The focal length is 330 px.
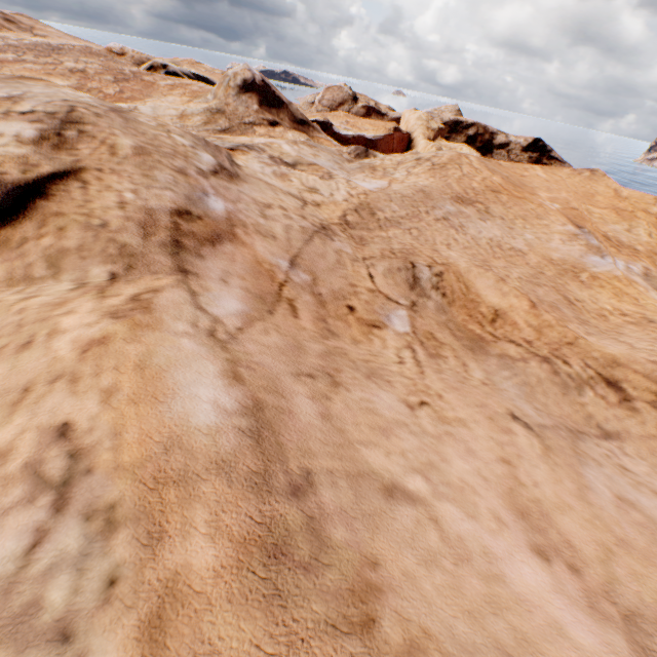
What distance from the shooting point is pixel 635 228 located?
31.9 feet

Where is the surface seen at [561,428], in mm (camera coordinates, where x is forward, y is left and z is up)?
(4199, -2972, -1279)

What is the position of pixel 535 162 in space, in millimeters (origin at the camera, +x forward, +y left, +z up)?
(49062, -30894, 24761)

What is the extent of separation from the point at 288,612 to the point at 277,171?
8812mm

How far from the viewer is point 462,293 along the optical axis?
6.72 m

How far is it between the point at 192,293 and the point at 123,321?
0.93 metres

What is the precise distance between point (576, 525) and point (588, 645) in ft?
3.61

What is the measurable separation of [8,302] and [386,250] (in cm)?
598

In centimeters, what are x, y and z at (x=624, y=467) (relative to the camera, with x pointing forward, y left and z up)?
(384, -346, -163)

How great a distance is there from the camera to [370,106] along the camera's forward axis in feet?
163

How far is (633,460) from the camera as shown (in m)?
4.15

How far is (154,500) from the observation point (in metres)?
1.69

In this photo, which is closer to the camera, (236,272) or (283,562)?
(283,562)

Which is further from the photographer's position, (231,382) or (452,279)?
(452,279)

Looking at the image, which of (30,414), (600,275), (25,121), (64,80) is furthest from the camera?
(64,80)

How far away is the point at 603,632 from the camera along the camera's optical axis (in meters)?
1.68

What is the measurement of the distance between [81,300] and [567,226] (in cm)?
1090

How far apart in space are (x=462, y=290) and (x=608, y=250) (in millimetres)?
4960

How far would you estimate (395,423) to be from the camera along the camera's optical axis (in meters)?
2.88

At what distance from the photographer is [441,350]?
5199 millimetres

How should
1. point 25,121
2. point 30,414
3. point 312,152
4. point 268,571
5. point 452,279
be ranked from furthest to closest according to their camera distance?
1. point 312,152
2. point 452,279
3. point 25,121
4. point 30,414
5. point 268,571

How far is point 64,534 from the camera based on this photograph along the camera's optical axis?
1583 millimetres

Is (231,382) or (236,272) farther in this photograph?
(236,272)
